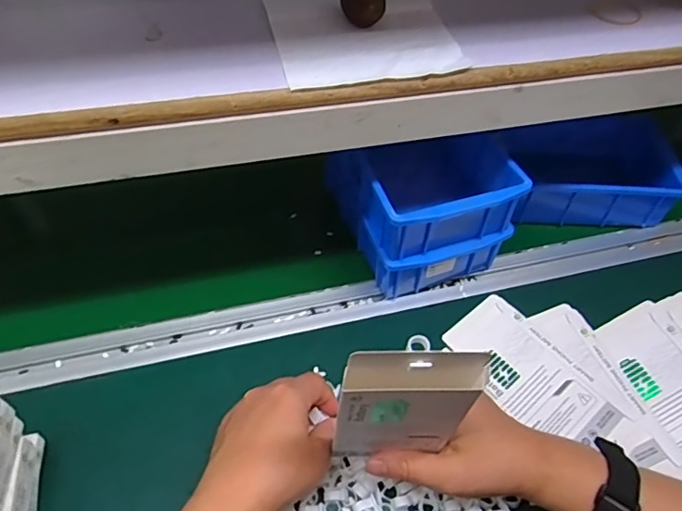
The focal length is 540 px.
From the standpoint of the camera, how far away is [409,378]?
285 mm

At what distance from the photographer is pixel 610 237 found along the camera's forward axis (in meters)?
0.58

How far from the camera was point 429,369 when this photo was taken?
11.17 inches

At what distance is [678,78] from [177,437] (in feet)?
2.13

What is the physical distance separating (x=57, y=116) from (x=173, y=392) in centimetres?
24.6

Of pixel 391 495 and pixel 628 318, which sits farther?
pixel 628 318

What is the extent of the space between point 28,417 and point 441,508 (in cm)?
32.1

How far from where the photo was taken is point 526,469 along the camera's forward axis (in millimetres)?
350

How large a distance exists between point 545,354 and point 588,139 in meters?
0.28

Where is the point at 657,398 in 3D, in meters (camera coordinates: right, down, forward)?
(0.271, 0.123, 0.445)

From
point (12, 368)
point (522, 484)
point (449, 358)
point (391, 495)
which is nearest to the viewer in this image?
point (449, 358)

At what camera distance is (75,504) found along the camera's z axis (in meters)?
0.43

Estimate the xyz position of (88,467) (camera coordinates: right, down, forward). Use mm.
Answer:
(-195, 165, 438)

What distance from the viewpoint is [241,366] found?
18.91 inches

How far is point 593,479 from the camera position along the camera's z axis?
0.35 metres

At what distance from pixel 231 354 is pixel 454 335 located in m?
0.20

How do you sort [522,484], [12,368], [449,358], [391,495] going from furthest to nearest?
[12,368] > [391,495] > [522,484] > [449,358]

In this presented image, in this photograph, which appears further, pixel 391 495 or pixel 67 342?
pixel 67 342

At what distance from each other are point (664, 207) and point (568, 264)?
12.9 cm

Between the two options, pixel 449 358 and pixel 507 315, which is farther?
pixel 507 315

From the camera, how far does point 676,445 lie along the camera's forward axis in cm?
42.3

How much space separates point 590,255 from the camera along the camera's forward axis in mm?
574

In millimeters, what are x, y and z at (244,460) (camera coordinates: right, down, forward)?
(-59, 127, 342)
